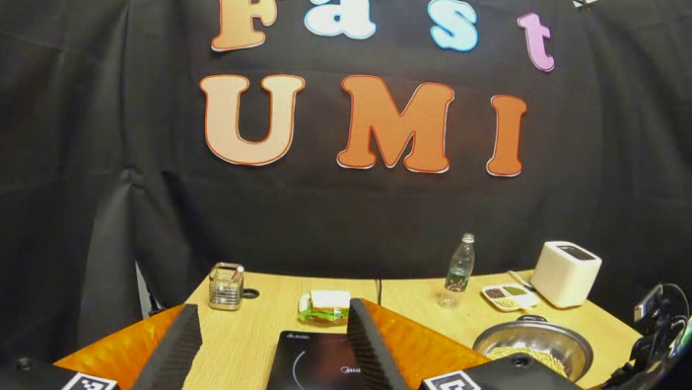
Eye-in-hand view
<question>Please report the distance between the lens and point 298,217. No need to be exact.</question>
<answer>From the lens, point 298,217 is about 96 centimeters away.</answer>
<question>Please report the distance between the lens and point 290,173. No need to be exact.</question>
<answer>From the lens, point 290,173 is about 94 centimeters away.</answer>
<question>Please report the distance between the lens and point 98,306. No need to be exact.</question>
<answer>From the lens, point 98,306 is about 66 centimeters away.</answer>
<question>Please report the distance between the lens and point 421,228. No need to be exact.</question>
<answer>From the lens, point 421,228 is about 101 centimeters away.</answer>
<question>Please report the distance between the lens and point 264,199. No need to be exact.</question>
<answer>From the lens, point 264,199 is about 94 centimeters away.</answer>
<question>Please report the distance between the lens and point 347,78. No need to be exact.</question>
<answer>From the lens, point 347,78 is about 91 centimeters away.</answer>
